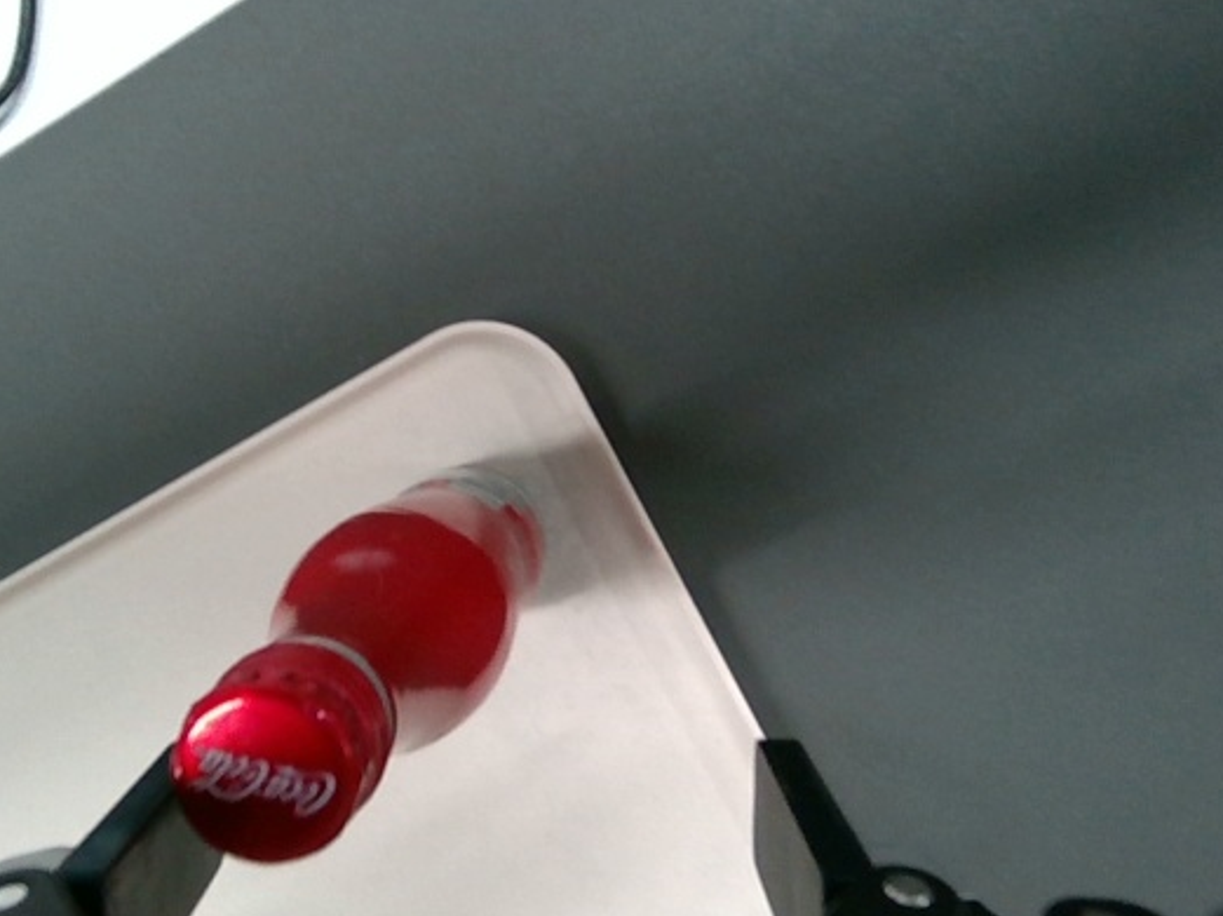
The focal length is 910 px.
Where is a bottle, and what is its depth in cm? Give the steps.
Location: (395, 611)
Edges: (278, 603), (450, 730)
Size in pixels = sqrt((450 - 278)**2 + (730 - 603)**2) = 214 px
Actual size ~ 4.0 cm
Distance from the camera = focal length * actual size / size in pixels = 910 * 4.0 / 214 = 17.0 cm
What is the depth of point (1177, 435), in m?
0.274
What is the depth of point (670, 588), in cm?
29.3
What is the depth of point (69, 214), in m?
0.314
